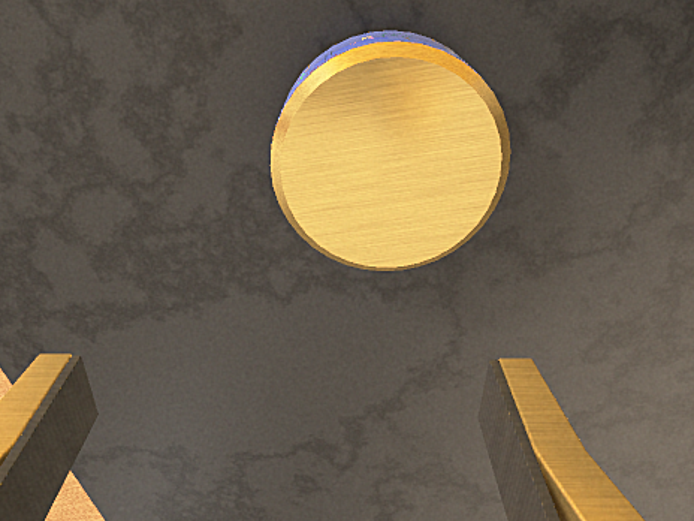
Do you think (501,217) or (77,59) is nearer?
(77,59)

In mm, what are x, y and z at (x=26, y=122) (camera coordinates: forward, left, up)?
(217, 130, 56)

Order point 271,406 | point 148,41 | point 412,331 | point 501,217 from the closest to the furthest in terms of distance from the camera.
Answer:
point 148,41 < point 501,217 < point 412,331 < point 271,406

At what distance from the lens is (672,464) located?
1.036ft

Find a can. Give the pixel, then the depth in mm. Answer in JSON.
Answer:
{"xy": [389, 151], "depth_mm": 188}

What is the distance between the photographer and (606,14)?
0.652ft

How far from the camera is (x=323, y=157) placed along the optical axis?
18.9 cm

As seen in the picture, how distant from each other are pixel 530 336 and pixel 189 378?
0.575 feet

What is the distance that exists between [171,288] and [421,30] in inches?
6.20

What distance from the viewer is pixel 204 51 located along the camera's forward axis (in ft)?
0.670

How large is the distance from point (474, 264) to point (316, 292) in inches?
2.93

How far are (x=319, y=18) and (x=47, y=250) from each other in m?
0.160

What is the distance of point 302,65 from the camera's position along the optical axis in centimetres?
20.7

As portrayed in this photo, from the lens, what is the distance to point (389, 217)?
0.200 metres

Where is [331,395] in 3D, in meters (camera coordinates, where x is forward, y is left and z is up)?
(0.290, 0.008, -0.072)

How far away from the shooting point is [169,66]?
207 mm

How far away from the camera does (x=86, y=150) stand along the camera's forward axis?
0.732 ft
